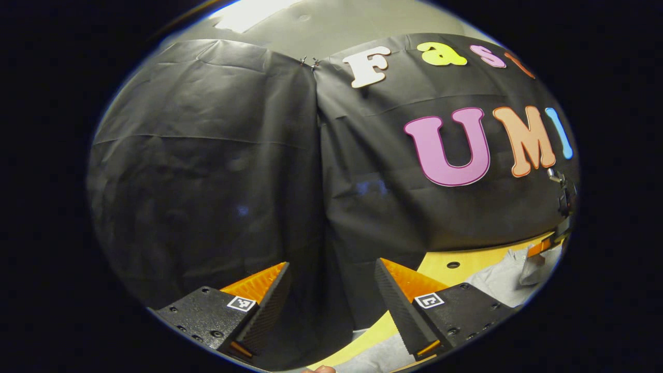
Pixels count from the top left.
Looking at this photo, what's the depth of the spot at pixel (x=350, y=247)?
Estimated at 69.1 centimeters.

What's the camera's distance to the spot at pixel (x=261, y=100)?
The camera is 49.2 centimeters from the spot at pixel (x=261, y=100).

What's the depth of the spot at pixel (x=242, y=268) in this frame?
That's 33.7 centimeters.

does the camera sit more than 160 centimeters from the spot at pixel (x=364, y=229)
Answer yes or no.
no

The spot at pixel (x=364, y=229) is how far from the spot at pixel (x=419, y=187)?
roughly 30.2 centimeters

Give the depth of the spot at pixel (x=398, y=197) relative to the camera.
I'd say 63.1 centimeters.

